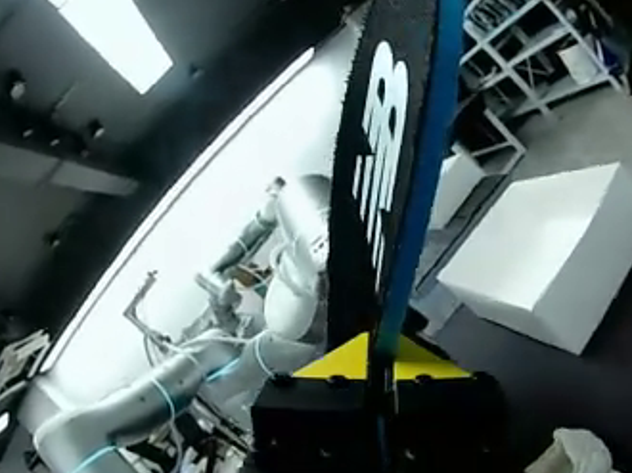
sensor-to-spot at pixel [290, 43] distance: 15.4 ft
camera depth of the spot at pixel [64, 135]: 10.3 ft
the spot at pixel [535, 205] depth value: 2.3 ft
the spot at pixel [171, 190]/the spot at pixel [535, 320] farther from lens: The spot at pixel [171, 190]
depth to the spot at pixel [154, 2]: 9.4 ft
